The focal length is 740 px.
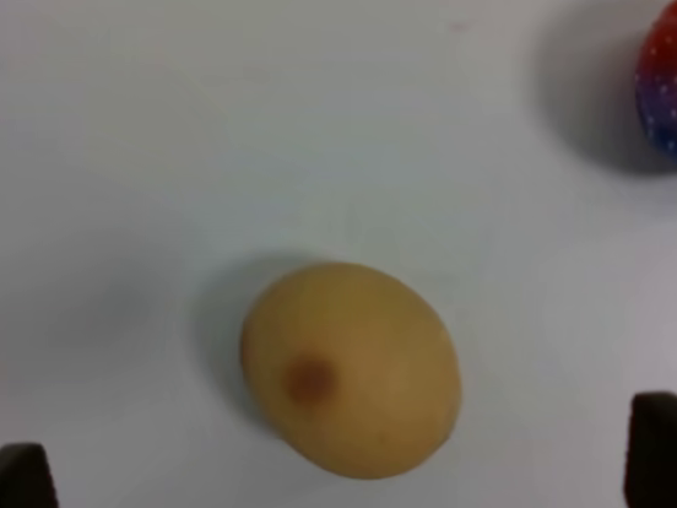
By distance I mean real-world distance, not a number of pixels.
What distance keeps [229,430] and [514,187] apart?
143 millimetres

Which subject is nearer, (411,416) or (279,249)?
(411,416)

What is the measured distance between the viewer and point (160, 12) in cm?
29.8

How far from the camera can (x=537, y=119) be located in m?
0.292

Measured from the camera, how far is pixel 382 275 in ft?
0.868

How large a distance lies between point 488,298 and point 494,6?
0.375ft

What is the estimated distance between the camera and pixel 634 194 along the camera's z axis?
0.949 feet

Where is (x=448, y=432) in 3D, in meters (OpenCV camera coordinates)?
(0.037, 0.060, 0.252)

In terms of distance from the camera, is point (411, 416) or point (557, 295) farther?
point (557, 295)

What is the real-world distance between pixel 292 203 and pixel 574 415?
0.133m

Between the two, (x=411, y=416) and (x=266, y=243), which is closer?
(x=411, y=416)

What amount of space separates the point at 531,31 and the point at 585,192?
0.066 m

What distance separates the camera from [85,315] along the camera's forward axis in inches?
11.32

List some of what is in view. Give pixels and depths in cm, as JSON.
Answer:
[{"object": "ball", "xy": [348, 366], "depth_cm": 23.3}]

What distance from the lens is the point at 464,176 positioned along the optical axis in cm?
29.0

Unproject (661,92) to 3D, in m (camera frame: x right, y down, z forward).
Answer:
(0.105, -0.053, 0.249)

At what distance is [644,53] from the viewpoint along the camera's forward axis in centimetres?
25.3

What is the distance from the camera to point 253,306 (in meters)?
0.265
